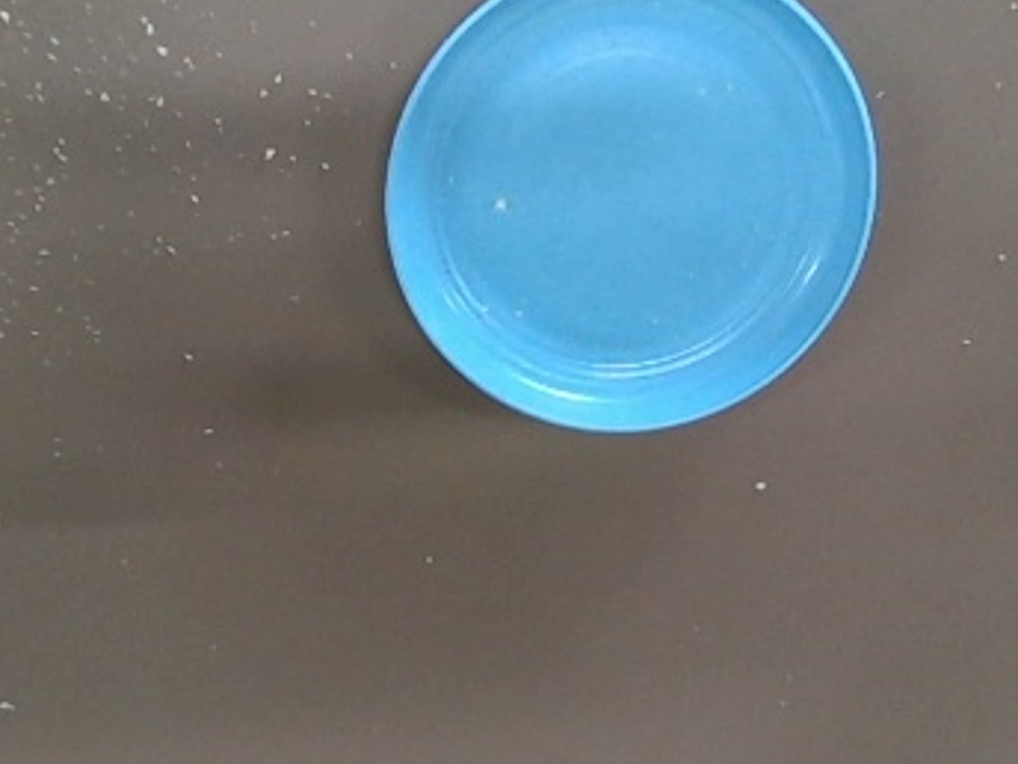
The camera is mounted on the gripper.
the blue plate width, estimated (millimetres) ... 199
